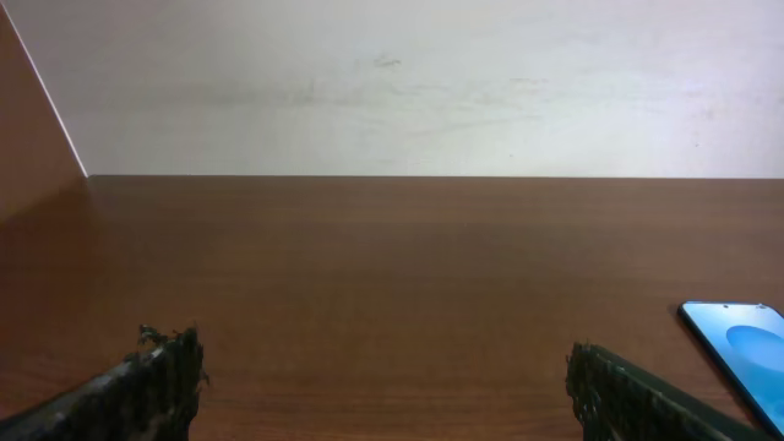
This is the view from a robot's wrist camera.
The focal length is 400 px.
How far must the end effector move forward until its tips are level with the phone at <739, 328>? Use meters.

0.182

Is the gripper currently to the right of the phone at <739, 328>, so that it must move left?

no

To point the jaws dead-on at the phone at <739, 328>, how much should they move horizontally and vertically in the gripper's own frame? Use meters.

right: 0.286, then down: 0.150

